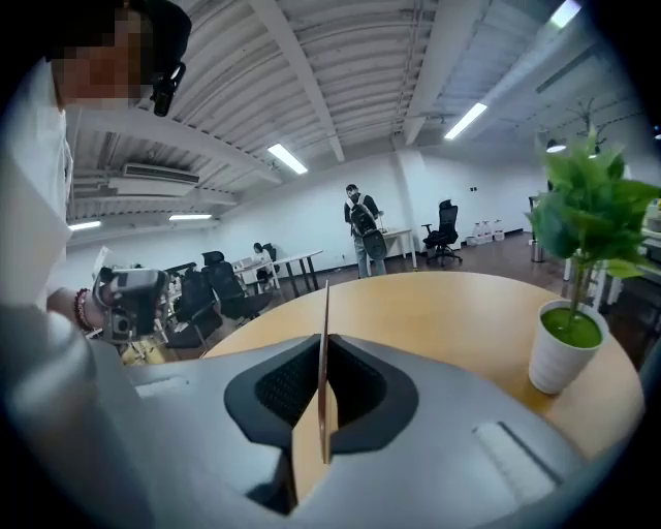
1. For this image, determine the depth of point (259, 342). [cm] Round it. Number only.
43
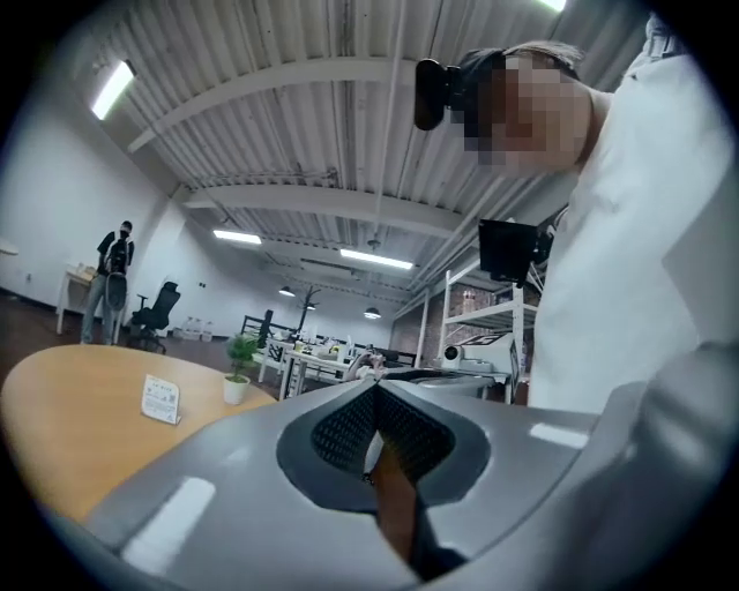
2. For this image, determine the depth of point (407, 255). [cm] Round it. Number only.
374
